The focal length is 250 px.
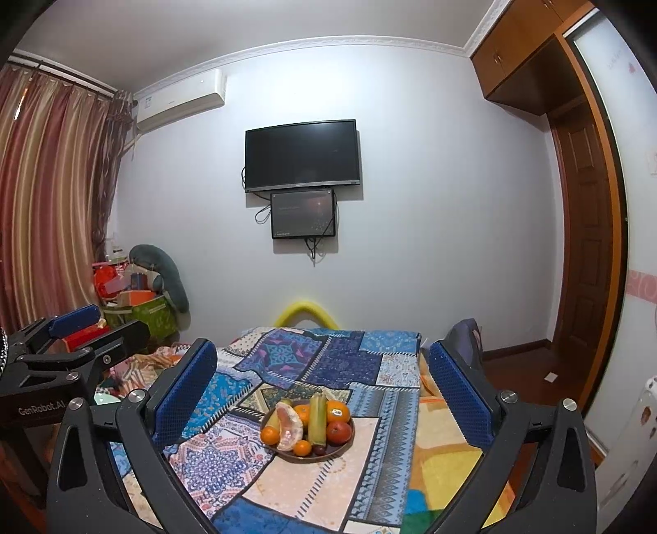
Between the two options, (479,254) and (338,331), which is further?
(479,254)

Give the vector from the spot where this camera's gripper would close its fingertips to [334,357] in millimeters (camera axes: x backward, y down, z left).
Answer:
(-658, 237, -41)

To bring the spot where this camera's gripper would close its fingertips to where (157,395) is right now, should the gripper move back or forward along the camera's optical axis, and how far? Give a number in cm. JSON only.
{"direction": "back", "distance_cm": 5.7}

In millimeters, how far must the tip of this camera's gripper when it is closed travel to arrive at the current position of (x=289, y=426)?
402

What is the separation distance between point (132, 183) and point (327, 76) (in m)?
1.796

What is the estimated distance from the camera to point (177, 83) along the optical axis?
1365mm

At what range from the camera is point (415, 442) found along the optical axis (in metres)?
0.400

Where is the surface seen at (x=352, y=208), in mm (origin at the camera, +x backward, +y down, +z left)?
(-1532, -393, -195)

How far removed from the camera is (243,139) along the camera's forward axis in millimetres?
1525

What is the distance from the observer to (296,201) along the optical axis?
1479mm

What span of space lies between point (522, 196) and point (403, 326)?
1.339 meters

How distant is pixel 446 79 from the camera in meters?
1.310

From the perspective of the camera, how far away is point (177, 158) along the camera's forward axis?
62.46 inches

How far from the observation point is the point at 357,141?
1.409 meters

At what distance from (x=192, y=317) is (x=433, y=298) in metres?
1.735

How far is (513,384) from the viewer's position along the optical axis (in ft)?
4.099

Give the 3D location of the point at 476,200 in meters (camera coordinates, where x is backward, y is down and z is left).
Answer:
(-1.436, -0.482, -1.047)

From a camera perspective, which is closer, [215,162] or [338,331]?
[338,331]

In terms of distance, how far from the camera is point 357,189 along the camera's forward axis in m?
1.512

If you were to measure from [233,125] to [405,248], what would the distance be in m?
1.454

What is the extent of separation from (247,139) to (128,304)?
132.1 centimetres

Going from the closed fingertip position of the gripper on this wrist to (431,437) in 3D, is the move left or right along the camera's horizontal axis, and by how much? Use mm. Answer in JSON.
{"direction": "right", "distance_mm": 225}

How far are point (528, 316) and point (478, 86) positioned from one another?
185.8cm

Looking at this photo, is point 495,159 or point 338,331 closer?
point 338,331

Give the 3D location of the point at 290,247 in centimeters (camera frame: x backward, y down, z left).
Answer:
(-160.2, -15.9, 19.0)
